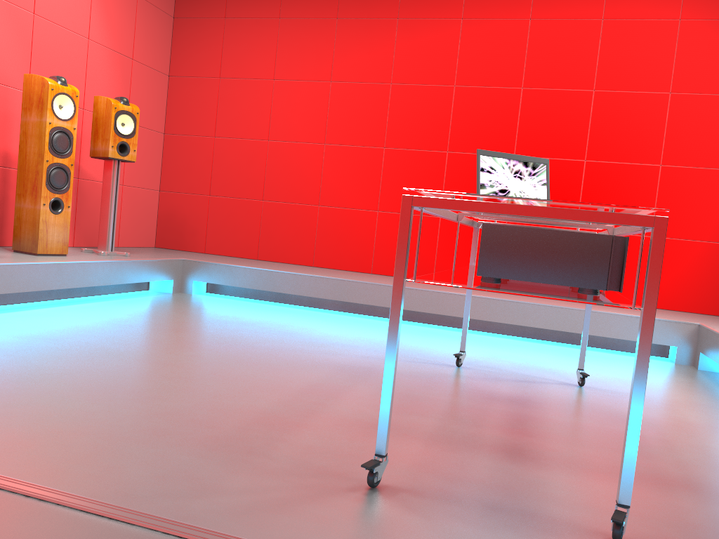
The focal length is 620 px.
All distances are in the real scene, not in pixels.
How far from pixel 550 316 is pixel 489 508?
2.60 metres

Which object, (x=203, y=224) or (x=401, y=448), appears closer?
(x=401, y=448)

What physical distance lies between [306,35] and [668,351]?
11.7ft

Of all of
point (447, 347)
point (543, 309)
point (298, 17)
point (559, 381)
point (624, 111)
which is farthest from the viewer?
point (298, 17)

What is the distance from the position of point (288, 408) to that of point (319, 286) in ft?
7.48

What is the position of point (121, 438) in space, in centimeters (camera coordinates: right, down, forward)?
(-60, 43, 157)

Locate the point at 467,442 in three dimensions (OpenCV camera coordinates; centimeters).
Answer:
(32, 51, 182)

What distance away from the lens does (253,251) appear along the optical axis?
5.25 m

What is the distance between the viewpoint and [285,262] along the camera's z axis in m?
5.17

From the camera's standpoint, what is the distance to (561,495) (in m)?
1.50

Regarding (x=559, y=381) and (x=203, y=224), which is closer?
(x=559, y=381)

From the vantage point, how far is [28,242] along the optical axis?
11.9 ft

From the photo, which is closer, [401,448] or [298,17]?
[401,448]

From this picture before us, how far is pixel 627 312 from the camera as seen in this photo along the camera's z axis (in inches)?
151

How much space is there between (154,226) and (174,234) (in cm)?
20

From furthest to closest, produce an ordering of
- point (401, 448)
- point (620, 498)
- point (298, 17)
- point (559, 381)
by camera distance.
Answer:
point (298, 17), point (559, 381), point (401, 448), point (620, 498)

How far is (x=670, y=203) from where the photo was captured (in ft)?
14.2

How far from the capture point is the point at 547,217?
1.32 m

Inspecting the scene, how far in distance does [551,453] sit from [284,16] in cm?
436

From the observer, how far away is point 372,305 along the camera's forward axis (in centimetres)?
434

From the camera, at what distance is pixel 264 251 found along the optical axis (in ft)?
17.1

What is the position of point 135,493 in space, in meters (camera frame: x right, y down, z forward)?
(-0.46, 0.46, 1.28)

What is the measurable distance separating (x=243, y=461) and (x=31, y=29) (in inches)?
144
